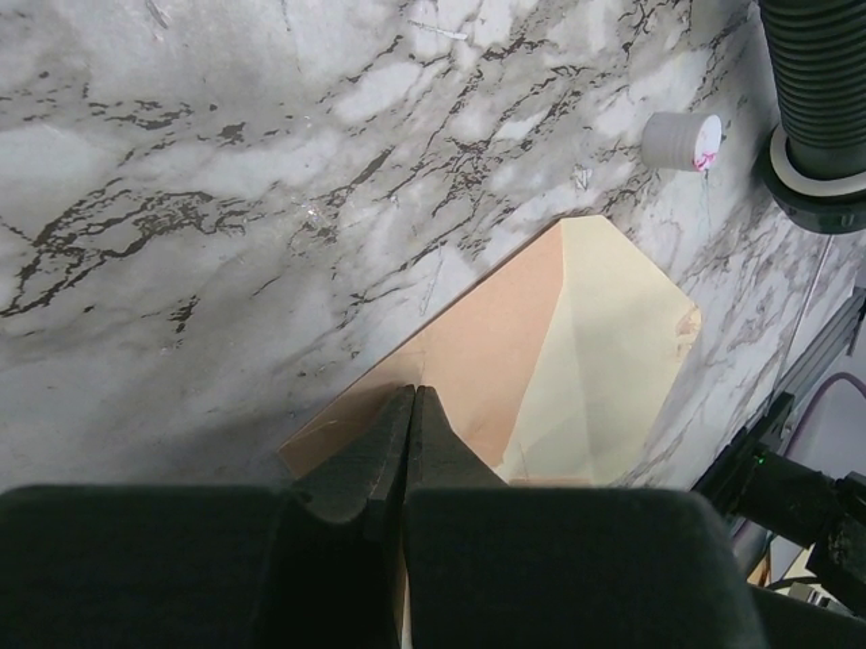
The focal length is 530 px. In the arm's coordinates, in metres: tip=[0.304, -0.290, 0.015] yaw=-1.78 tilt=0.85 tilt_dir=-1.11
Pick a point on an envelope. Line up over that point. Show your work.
Envelope: pixel (551, 365)
Going straight down, the gripper lands at: (402, 391)
Gap right in the image: about 0.071 m
Gap up in the image: about -0.015 m, ignoring height (the point only appears above the landing spot because of the viewpoint)
Image right, in the arm's axes = (cos(yaw), sin(yaw)) = (cos(-1.78), sin(-1.78)) = (-0.208, -0.978)
Image up, in the arm's axes = (-sin(yaw), cos(yaw)) = (0.978, -0.208)
Move = gap right * image right + gap up * image up = 0.071 * (-0.208, -0.978) + (-0.015) * (0.978, -0.208) = (-0.029, -0.066) m
Goal = tip + move = (0.304, -0.290) + (-0.029, -0.066) = (0.275, -0.356) m
Distance to move = sqrt((-0.029)^2 + (-0.066)^2) = 0.072 m
Lined up before moving (within 0.02 m)? 0.072 >= 0.02, so no
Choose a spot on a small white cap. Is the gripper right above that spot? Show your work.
Small white cap: pixel (681, 141)
Going straight down, the gripper lands at: (402, 391)
Gap right in the image: about 0.113 m
Gap up in the image: about 0.065 m
Image right, in the arm's axes = (cos(yaw), sin(yaw)) = (cos(-1.78), sin(-1.78)) = (-0.208, -0.978)
Image up, in the arm's axes = (-sin(yaw), cos(yaw)) = (0.978, -0.208)
Move = gap right * image right + gap up * image up = 0.113 * (-0.208, -0.978) + 0.065 * (0.978, -0.208) = (0.040, -0.124) m
Goal = tip + move = (0.304, -0.290) + (0.040, -0.124) = (0.344, -0.414) m
Distance to move = sqrt(0.040^2 + (-0.124)^2) = 0.130 m
Lined up (within 0.02 m)? 0.130 >= 0.02, so no
